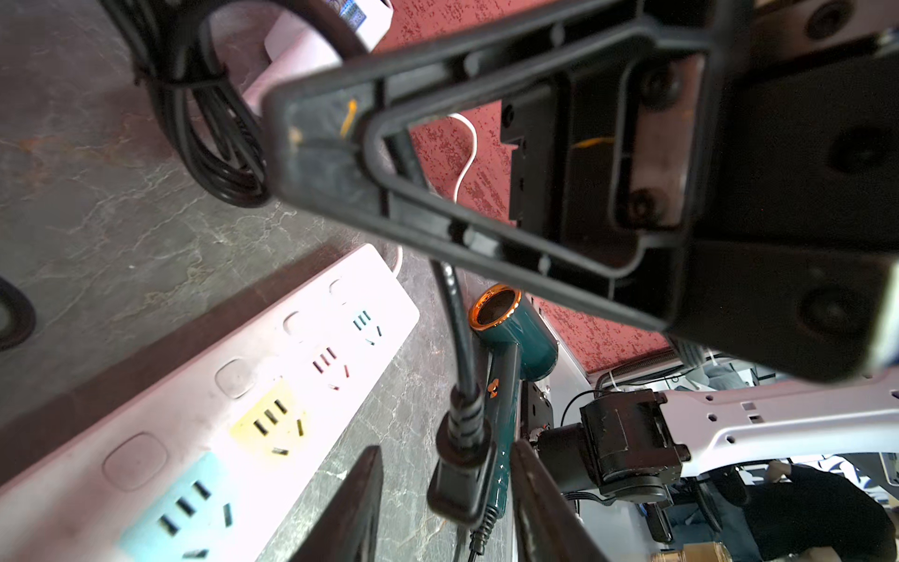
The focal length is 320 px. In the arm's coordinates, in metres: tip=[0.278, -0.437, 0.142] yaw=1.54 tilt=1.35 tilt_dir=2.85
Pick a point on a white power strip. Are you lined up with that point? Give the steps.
White power strip: at (185, 403)
Going straight down, the gripper lands at: (446, 457)
Error right in the image ≈ -0.053 m
Error up in the image ≈ 0.026 m
Image right, in the arm's axes = (cos(yaw), sin(yaw)) = (cos(1.54), sin(1.54)) = (0.031, 1.000)
Image up, in the arm's axes = (-sin(yaw), cos(yaw)) = (-1.000, 0.031)
Move = error right × image right + error up × image up = -0.053 × (0.031, 1.000) + 0.026 × (-1.000, 0.031) = (-0.028, -0.052) m
Target = tip + move = (0.278, -0.437) + (-0.028, -0.052) = (0.250, -0.489) m
Length of the move = √((-0.028)² + (-0.052)²) = 0.059 m
Lined up (within 0.02 m)? 0.059 ≥ 0.02, so no
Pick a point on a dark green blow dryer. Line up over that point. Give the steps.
Dark green blow dryer: at (515, 340)
Going straight down, the gripper lands at: (446, 457)
Error right in the image ≈ 0.215 m
Error up in the image ≈ 0.179 m
Image right, in the arm's axes = (cos(yaw), sin(yaw)) = (cos(1.54), sin(1.54)) = (0.031, 1.000)
Image up, in the arm's axes = (-sin(yaw), cos(yaw)) = (-1.000, 0.031)
Move = error right × image right + error up × image up = 0.215 × (0.031, 1.000) + 0.179 × (-1.000, 0.031) = (-0.172, 0.221) m
Target = tip + move = (0.278, -0.437) + (-0.172, 0.221) = (0.106, -0.216) m
Length of the move = √((-0.172)² + 0.221²) = 0.280 m
Already lined up (within 0.02 m)? 0.280 ≥ 0.02, so no
